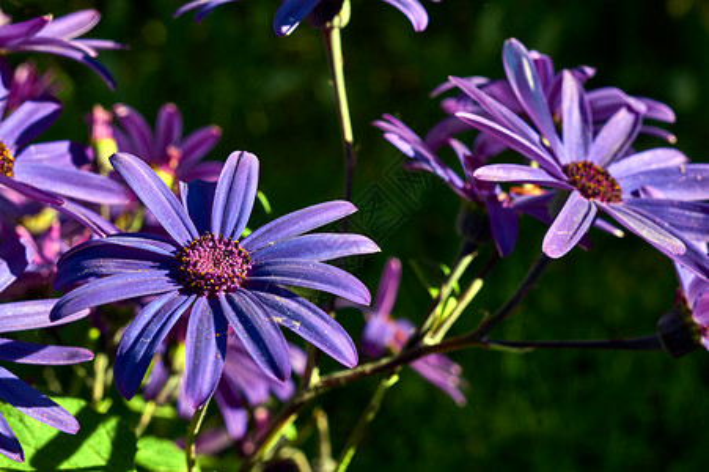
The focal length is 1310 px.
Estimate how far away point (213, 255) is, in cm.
19.4
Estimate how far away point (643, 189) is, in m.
0.225
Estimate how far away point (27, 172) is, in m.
0.215
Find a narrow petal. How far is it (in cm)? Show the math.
Pixel: (113, 291)
Endpoints: (52, 309), (170, 277)
Size in the image = sqrt((170 - 52)^2 + (309 - 277)^2) = 122 px
True size ≈ 1.7 cm
Depth = focal length * true size / size in the image = 1310 * 1.7 / 122 = 18.3 cm
